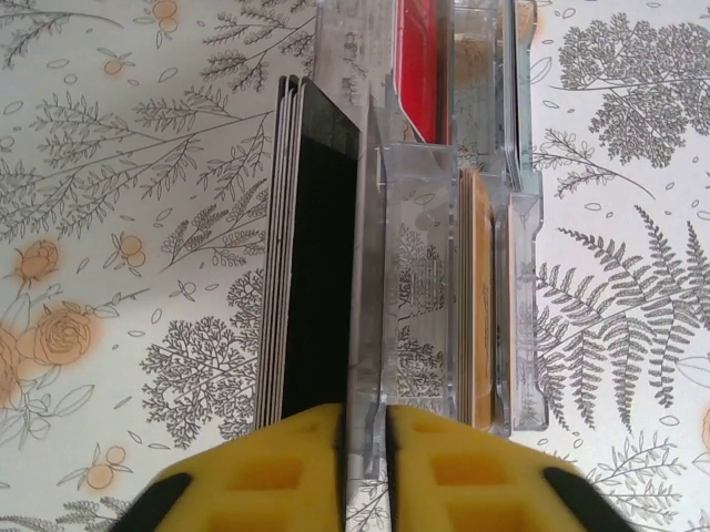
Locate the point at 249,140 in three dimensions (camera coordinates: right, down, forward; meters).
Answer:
(-0.057, -0.065, 0.222)

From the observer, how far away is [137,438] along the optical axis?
0.198 metres

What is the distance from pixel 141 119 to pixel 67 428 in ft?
0.509

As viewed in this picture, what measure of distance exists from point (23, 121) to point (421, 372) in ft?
0.783

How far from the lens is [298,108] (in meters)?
0.101

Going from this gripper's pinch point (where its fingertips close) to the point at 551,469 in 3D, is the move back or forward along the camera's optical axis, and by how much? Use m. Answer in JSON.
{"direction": "back", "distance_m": 0.031}

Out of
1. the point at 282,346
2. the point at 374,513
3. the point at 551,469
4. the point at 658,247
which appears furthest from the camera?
the point at 658,247

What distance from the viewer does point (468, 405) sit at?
128 mm

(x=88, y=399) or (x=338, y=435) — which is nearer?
(x=338, y=435)

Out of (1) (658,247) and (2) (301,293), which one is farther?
(1) (658,247)

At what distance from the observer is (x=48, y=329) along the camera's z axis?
20.5 centimetres

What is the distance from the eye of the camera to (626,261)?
0.217 m

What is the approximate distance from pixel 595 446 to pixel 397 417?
0.170 m

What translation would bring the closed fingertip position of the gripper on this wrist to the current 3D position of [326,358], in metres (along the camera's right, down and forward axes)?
(-0.010, -0.012, 0.010)

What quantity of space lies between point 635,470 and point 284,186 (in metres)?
0.212

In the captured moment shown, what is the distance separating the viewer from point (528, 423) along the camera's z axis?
0.666 feet

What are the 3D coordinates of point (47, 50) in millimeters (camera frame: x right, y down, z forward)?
(-166, -115, 228)

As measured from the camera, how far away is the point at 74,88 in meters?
0.225

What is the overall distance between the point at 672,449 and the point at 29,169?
1.132 ft

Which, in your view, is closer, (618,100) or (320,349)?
(320,349)

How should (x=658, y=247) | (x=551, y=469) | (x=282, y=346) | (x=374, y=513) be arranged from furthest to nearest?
1. (x=658, y=247)
2. (x=374, y=513)
3. (x=282, y=346)
4. (x=551, y=469)

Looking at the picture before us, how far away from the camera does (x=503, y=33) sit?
184mm

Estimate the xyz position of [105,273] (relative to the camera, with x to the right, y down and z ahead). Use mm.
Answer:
(-124, 3, 210)

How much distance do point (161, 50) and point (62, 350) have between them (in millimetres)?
162

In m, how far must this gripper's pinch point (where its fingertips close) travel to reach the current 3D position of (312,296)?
0.031

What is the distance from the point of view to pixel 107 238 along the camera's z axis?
21.2 cm

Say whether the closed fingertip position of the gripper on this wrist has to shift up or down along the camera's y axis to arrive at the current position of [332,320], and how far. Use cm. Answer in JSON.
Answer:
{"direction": "up", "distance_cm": 2.1}
